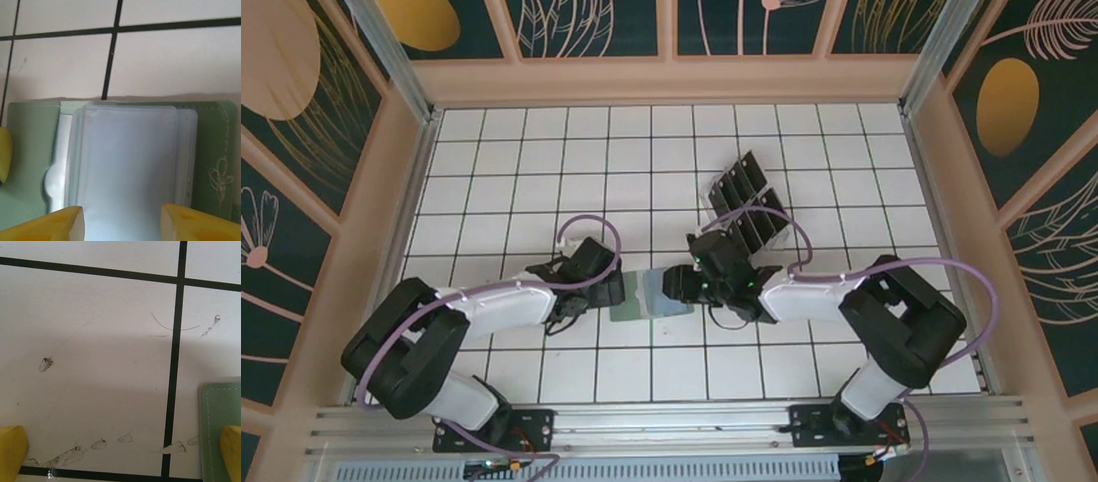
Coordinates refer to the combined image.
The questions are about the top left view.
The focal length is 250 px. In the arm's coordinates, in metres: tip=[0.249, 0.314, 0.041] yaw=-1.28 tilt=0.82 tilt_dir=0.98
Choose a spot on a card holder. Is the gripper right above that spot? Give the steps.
Card holder: pixel (213, 155)
Where the gripper would land: (146, 209)
Error right in the image ≈ 0.028 m
Error up in the image ≈ 0.023 m
Image right, in the arm's axes = (cos(yaw), sin(yaw)) = (cos(-1.28), sin(-1.28)) = (0.287, -0.958)
Image up, in the arm's axes = (-sin(yaw), cos(yaw)) = (0.958, 0.287)
Move = error right × image right + error up × image up = 0.028 × (0.287, -0.958) + 0.023 × (0.958, 0.287) = (0.030, -0.020) m
Goal = tip + move = (0.249, 0.314) + (0.030, -0.020) = (0.279, 0.294) m
Length of the move = √(0.030² + (-0.020)²) = 0.036 m
Lined up (within 0.02 m)? 0.036 ≥ 0.02, so no
